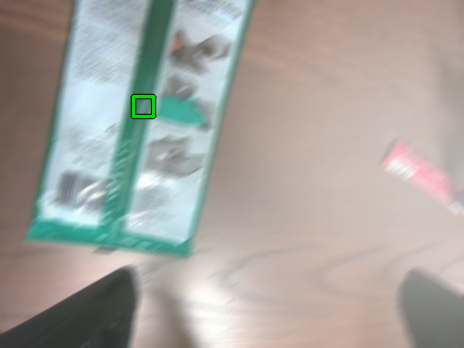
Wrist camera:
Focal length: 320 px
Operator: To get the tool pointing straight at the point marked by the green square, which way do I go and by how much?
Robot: Left: 4.1 inches and up: 0.3 inches.
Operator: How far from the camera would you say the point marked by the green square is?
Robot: 10.4 inches.
